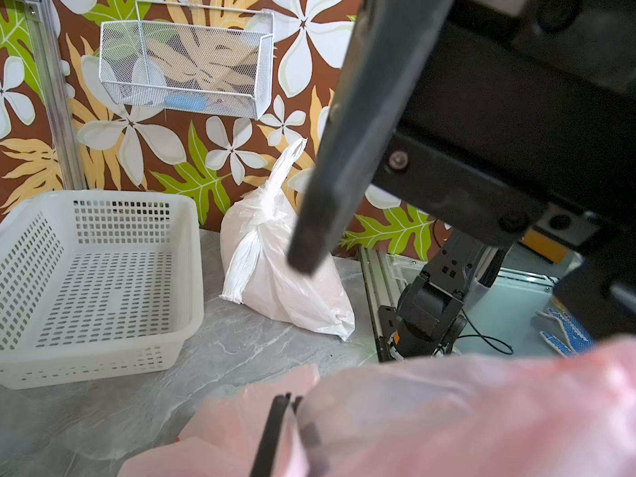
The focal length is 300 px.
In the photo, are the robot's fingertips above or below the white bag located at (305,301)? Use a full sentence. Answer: The robot's fingertips appear below the white bag located at (305,301) in the photo.
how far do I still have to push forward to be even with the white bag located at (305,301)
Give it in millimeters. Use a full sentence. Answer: Depth-wise, along the approach, the white bag located at (305,301) lies in front of the fingers by 329 mm.
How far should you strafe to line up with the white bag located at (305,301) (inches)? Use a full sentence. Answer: The left/right gap between the gripper fingers and the white bag located at (305,301) measures 1.2 in to the right.
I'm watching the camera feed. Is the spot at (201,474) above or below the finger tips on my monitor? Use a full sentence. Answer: In the image, the spot at (201,474) is below the finger tips.
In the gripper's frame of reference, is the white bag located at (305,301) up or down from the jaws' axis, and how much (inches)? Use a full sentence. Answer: The TCP, moving up or down in the tool frame to center on the white bag located at (305,301), needs to go 8.0 in down.
